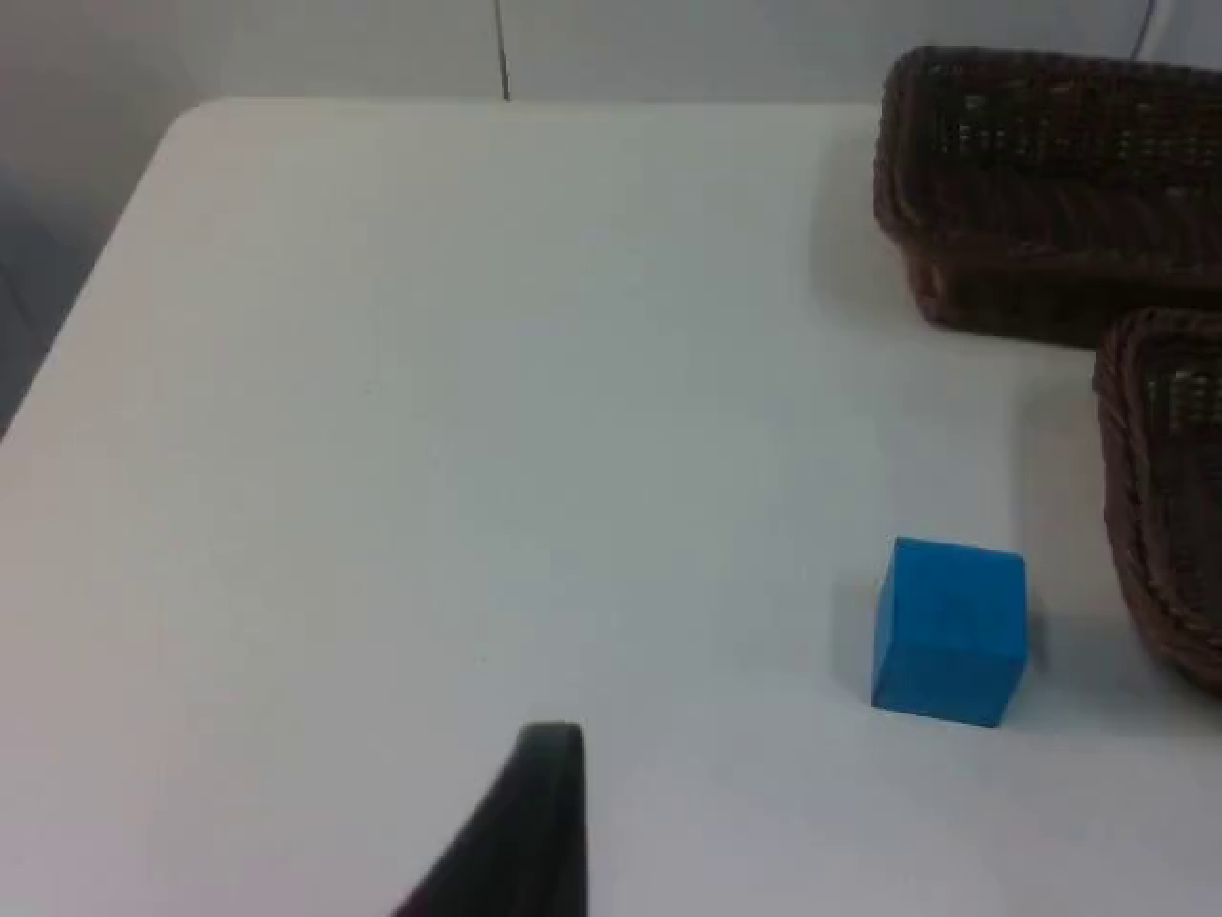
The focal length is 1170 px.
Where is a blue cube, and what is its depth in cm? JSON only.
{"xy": [948, 629], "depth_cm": 42.8}
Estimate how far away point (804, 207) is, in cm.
68.5
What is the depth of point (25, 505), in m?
0.53
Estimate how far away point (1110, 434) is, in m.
0.47
